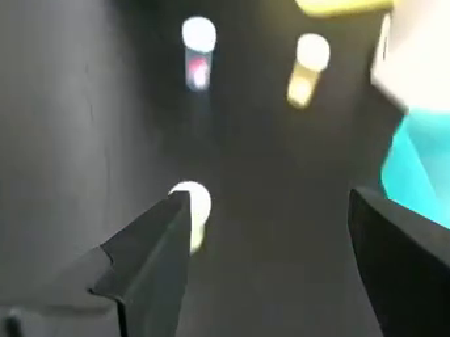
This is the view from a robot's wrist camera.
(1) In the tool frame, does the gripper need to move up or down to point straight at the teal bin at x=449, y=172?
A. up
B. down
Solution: B
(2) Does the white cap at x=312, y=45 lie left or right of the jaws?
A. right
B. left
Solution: A
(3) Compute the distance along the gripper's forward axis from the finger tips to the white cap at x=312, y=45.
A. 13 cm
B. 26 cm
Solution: B
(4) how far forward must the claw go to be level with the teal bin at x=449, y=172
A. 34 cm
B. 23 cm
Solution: B
